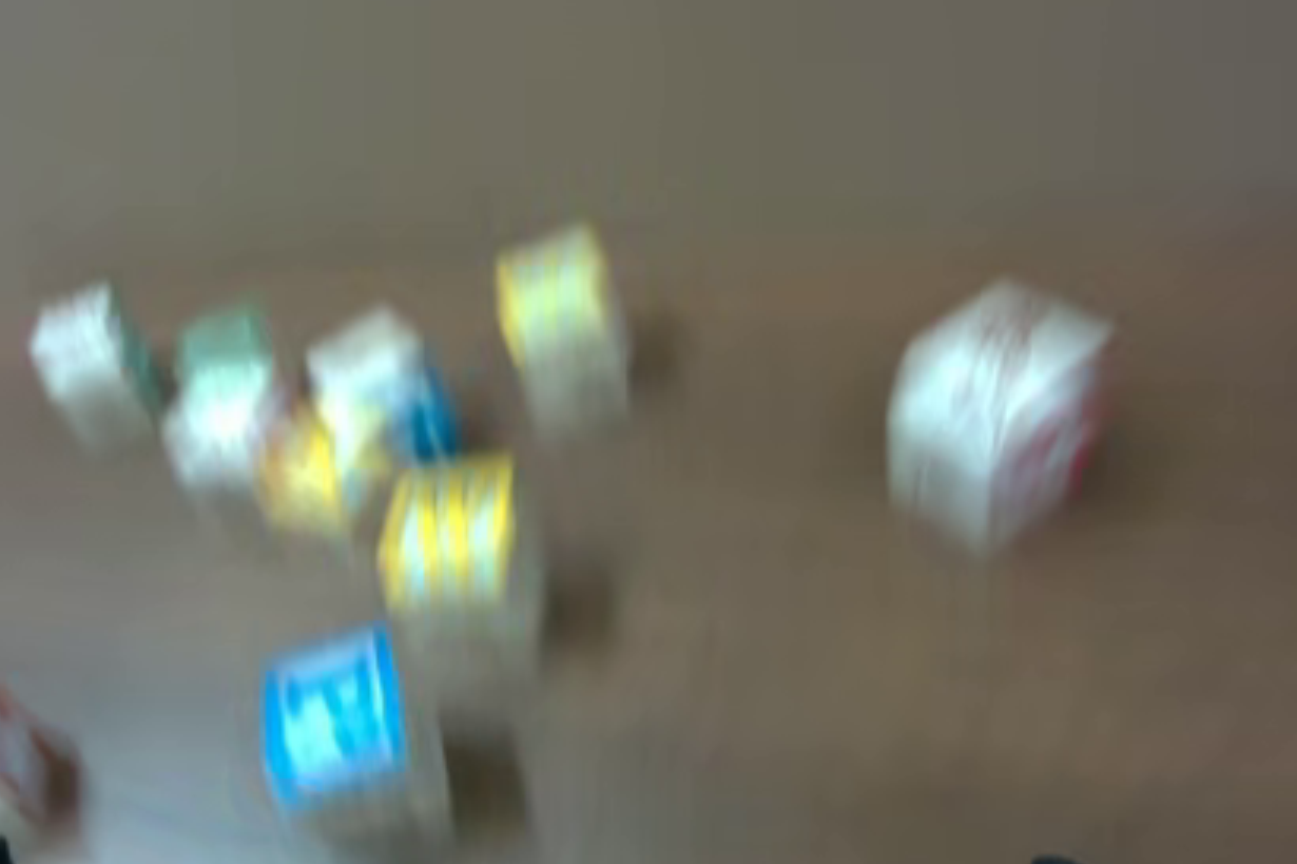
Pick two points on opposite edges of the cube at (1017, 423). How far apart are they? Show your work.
Actual span ~ 4.3 cm
Edges: (901, 365), (1085, 457)
Apparent span = sqrt((1085 - 901)**2 + (457 - 365)**2) = 206 px
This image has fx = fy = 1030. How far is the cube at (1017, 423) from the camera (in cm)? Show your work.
Depth = focal length * actual span / apparent span = 1030 * 4.3 / 206 = 21.5 cm
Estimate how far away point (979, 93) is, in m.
0.28
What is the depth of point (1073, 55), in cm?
26.4
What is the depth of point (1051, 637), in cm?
20.4
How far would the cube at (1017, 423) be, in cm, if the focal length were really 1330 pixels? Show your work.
Depth = focal length * actual span / apparent span = 1330 * 4.3 / 206 = 27.8 cm
